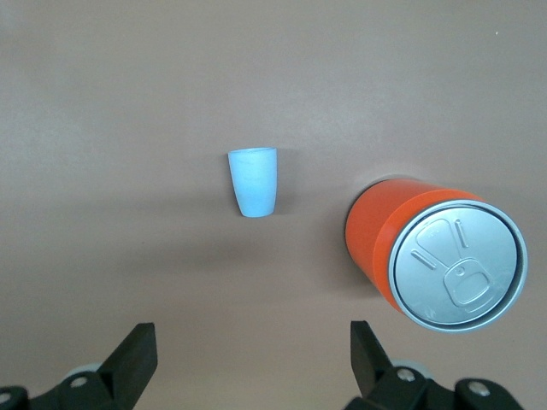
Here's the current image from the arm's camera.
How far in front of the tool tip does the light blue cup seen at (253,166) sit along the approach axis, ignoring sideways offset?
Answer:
34.6cm.
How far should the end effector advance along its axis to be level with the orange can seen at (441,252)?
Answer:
21.8cm.
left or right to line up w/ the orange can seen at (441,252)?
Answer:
Right.
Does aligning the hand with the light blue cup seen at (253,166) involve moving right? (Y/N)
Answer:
N.
